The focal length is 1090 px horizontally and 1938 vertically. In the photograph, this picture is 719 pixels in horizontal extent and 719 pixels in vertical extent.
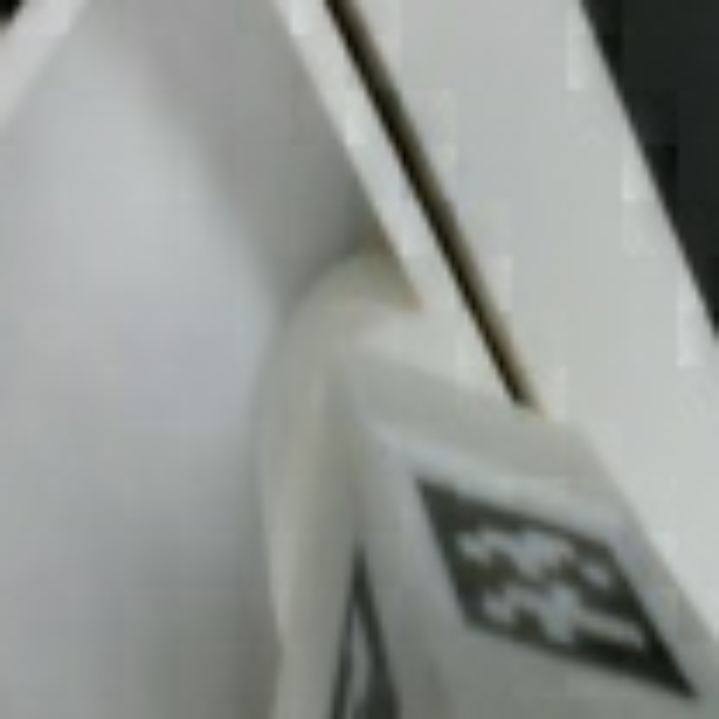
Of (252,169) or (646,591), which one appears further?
(252,169)

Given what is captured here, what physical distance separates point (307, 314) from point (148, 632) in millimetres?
35

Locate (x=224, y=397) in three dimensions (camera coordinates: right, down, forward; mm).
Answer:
(-19, 3, 157)

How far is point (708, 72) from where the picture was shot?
6.40 inches

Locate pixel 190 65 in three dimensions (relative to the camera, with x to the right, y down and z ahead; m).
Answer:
(-0.023, -0.022, 0.151)

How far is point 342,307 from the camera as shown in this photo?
146 millimetres

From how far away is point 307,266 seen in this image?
15.6 cm

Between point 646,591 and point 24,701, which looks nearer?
point 646,591

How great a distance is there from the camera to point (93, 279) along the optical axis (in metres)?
0.153

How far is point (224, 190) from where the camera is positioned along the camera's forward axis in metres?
0.153

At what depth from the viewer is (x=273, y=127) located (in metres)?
0.153

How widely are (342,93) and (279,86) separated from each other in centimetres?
2.7

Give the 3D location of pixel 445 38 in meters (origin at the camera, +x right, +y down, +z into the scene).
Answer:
(0.010, -0.021, 0.128)

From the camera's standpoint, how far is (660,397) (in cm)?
13.6

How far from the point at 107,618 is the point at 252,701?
0.071 feet

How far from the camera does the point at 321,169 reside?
15.4cm

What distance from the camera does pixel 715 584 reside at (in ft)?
0.459

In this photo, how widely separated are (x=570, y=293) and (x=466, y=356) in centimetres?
1.4

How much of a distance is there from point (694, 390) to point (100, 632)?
8.4 centimetres

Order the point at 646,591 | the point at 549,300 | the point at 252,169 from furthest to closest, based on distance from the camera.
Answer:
the point at 252,169 > the point at 549,300 > the point at 646,591

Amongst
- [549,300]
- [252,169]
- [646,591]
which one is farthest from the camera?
[252,169]
